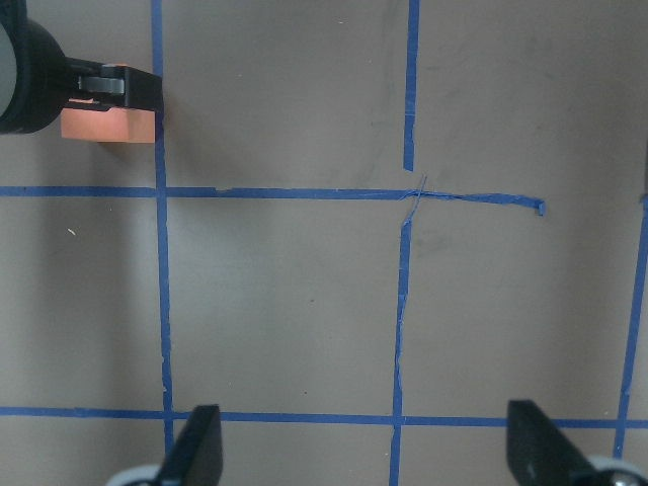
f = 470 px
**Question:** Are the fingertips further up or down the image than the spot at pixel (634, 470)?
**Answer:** The fingertips are further up in the image.

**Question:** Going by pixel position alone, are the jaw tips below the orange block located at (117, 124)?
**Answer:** Yes.

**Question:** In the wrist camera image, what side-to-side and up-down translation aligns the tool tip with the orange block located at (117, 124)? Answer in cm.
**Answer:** 19.9 cm to the left and 13.4 cm up should do it.

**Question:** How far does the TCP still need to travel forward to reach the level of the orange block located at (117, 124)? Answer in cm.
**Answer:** Looks like 27.6 cm.

